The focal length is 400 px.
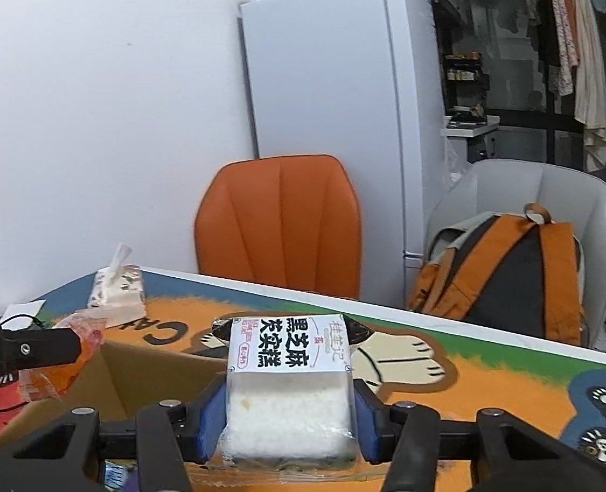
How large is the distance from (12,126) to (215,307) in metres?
0.602

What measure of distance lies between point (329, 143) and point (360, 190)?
0.166 metres

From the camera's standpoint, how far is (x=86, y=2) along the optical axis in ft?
2.467

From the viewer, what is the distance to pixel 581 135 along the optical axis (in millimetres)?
2391

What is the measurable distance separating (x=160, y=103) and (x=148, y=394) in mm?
879

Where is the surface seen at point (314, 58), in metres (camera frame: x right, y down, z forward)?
(0.039, -0.553, 1.099)

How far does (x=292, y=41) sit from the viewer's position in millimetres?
1109

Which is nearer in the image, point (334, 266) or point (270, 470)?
point (270, 470)

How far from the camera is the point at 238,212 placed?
1.167m

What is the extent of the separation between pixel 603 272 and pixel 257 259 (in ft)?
2.976

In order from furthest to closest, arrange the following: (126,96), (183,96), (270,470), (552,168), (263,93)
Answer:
(263,93) → (183,96) → (126,96) → (552,168) → (270,470)

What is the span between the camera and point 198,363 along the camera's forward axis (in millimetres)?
303

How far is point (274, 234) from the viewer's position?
1178 mm

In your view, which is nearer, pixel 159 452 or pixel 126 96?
pixel 159 452

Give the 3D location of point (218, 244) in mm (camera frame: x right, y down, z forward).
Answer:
(-240, -6, 1143)

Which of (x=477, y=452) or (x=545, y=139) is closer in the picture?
(x=477, y=452)

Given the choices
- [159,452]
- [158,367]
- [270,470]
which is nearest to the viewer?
[159,452]

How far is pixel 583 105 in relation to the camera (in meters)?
1.840

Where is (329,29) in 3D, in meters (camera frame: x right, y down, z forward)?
(0.082, -0.627, 1.044)

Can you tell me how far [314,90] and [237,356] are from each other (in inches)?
44.18

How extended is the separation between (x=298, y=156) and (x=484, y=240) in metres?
0.626

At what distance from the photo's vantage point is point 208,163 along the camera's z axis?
1167 millimetres

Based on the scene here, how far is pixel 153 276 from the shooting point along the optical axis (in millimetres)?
773
